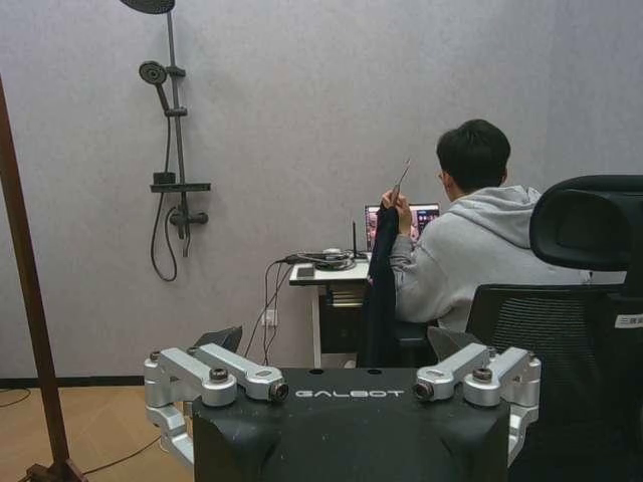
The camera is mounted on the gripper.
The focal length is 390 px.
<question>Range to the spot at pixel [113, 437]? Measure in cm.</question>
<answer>It's about 181.0 cm away.</answer>
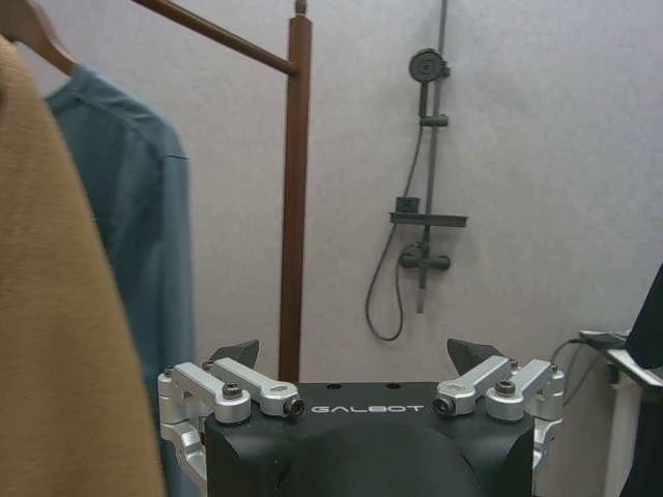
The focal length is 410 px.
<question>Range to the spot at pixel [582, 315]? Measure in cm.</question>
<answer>It's about 151.1 cm away.</answer>
